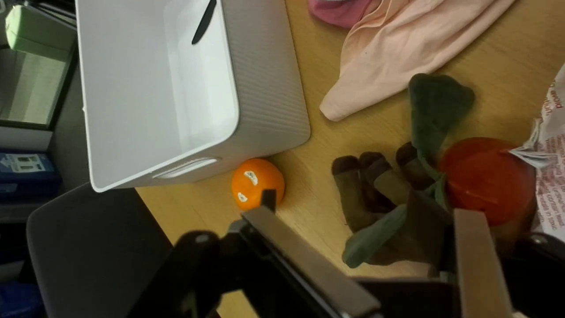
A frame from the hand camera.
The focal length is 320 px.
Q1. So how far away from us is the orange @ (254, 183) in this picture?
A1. 427 mm

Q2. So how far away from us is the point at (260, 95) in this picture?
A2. 338 mm

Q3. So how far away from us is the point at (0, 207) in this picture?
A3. 2568 mm

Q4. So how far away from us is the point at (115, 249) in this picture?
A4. 771 mm

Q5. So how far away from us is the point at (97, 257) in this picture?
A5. 771 mm

